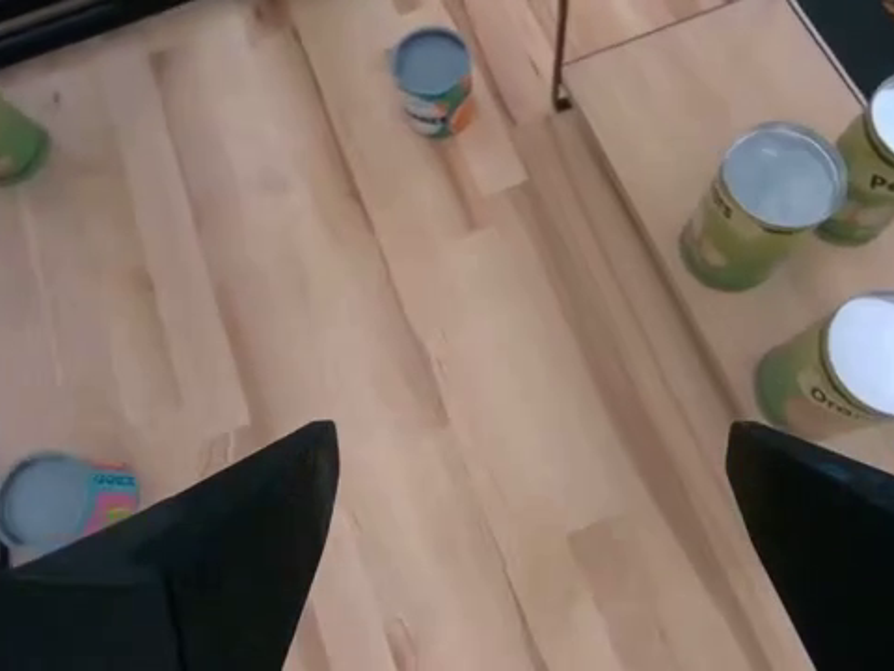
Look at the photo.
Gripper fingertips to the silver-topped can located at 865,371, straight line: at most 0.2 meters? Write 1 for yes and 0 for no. 0
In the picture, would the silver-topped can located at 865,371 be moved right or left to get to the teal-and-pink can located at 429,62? Left
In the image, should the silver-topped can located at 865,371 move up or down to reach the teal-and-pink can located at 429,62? Up
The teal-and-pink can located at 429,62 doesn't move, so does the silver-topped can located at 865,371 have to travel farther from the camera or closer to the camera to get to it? Farther
